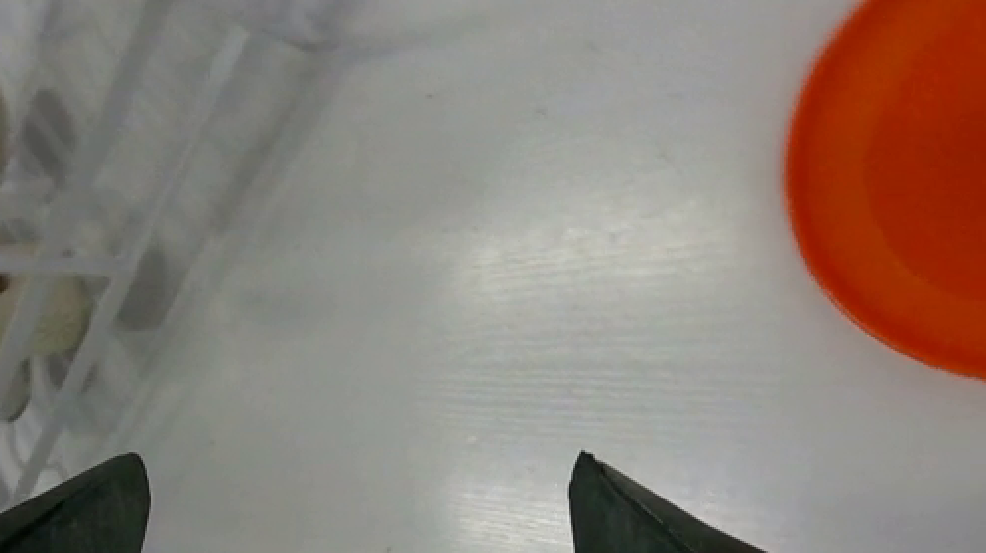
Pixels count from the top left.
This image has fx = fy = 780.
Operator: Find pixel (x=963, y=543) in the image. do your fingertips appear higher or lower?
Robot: Higher.
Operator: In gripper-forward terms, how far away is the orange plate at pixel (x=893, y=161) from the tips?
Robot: Roughly 151 millimeters.
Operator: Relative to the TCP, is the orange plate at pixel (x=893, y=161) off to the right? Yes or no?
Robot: Yes.
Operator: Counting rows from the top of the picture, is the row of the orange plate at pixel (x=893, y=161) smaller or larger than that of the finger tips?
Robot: Smaller.
